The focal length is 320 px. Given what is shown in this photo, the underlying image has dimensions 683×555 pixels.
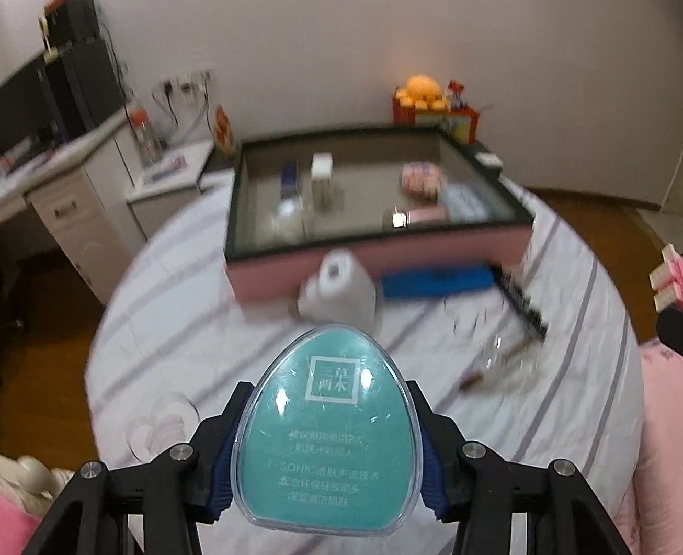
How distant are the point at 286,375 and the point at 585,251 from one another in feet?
1.280

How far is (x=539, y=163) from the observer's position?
1.553 meters

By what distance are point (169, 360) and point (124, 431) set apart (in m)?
0.072

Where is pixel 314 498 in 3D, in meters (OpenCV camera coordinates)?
(-0.006, 0.054, 0.066)

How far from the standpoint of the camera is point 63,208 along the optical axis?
0.779 metres

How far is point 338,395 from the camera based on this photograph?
0.088 metres

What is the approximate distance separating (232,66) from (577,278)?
52.87 inches

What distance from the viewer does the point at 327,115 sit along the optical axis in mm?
1287

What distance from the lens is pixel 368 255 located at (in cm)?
25.6

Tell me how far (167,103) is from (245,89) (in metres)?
0.346

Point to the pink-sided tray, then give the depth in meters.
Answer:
(373, 208), 0.355 meters

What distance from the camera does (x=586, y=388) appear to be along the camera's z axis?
196 millimetres

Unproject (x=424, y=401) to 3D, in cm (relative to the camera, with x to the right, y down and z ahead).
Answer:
(2.6, 3.8, 9.2)

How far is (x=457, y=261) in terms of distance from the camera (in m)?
0.279

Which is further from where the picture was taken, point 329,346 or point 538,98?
point 538,98

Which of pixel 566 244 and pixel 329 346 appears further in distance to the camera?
pixel 566 244

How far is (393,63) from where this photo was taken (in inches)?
45.00

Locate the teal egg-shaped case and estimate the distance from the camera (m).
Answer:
(327, 432), 0.079 m

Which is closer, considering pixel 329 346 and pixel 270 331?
pixel 329 346

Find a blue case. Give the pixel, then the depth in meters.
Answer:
(436, 280), 0.268 meters
